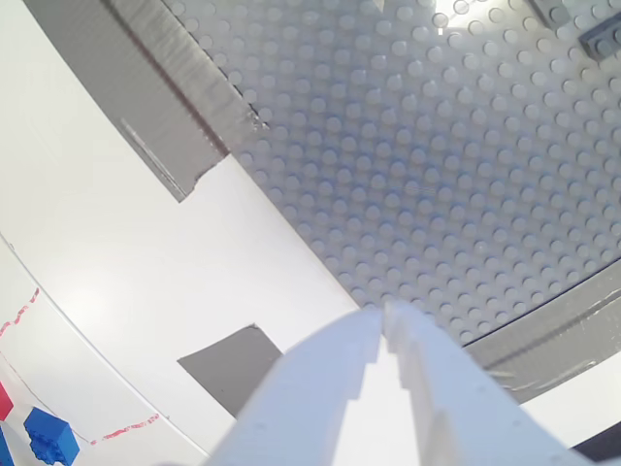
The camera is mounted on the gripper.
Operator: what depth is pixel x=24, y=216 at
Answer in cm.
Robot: I'd estimate 21.0 centimetres.
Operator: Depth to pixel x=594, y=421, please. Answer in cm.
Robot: Its depth is about 21.7 centimetres.
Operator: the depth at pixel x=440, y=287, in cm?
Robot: About 19.5 centimetres from the camera.
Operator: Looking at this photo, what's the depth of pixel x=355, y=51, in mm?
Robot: Pixel x=355, y=51 sits about 160 millimetres away.
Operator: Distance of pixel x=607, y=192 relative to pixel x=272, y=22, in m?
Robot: Roughly 0.130 metres.
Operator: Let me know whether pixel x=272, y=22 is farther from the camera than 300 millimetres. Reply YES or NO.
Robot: NO.
